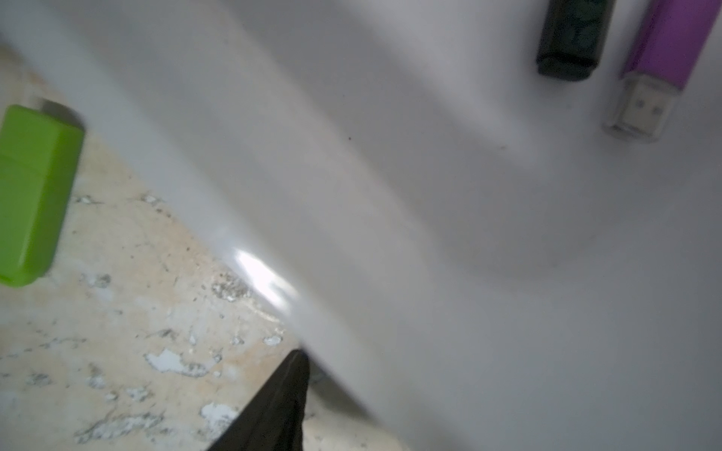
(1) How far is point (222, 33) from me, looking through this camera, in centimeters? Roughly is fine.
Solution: 8
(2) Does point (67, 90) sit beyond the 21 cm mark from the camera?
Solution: No
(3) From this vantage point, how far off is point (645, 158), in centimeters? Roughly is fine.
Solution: 8
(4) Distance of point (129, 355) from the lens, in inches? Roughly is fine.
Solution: 4
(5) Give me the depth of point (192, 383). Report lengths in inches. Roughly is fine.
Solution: 4
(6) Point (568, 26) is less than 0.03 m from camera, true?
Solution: No
